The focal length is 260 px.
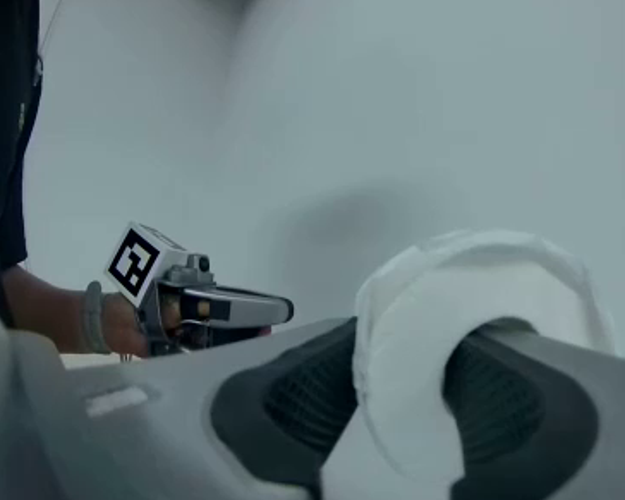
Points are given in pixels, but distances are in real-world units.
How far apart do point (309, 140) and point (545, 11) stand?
0.577 meters

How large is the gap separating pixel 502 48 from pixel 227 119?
112.4 cm

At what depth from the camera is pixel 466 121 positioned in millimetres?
319

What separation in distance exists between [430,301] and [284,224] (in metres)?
0.629

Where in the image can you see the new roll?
[447, 353]

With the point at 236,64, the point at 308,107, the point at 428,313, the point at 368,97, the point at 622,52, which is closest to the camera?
the point at 428,313

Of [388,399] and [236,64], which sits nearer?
[388,399]

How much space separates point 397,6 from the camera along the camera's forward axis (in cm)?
41.0

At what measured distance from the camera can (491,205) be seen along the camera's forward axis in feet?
0.994

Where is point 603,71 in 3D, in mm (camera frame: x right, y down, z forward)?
(374, -229, 145)

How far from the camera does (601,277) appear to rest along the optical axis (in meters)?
0.196

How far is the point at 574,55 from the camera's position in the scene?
0.563 feet

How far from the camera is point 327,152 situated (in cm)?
57.5

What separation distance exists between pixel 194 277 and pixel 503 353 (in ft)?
1.006

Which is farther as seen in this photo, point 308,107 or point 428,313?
point 308,107

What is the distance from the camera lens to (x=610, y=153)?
0.166 metres

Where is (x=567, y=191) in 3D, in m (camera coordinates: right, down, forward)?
(0.318, -0.061, 0.219)

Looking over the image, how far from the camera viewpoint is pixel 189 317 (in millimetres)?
279
